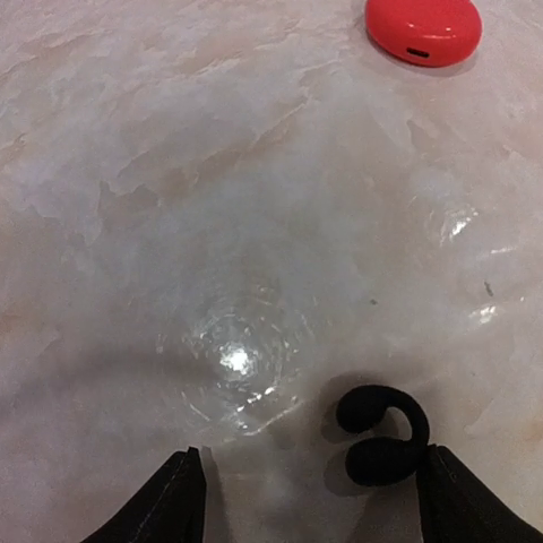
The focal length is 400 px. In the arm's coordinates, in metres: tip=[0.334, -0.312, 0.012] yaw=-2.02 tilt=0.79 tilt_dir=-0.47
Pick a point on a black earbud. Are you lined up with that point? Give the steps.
Black earbud: at (379, 460)
Where the gripper would land if lowered straight down: (308, 467)
Offset right in the picture ≈ 0.018 m
Offset up in the picture ≈ 0.001 m
Picture right, in the arm's axes = (cos(yaw), sin(yaw)) = (cos(-2.02), sin(-2.02)) = (-0.434, -0.901)
Picture up, in the arm's axes = (-sin(yaw), cos(yaw)) = (0.901, -0.434)
Move = offset right × picture right + offset up × picture up = 0.018 × (-0.434, -0.901) + 0.001 × (0.901, -0.434) = (-0.007, -0.017) m
Target = tip + move = (0.334, -0.312) + (-0.007, -0.017) = (0.327, -0.329) m
Length of the move = √((-0.007)² + (-0.017)²) = 0.018 m
Lined up (within 0.02 m)? 0.018 < 0.02, so yes
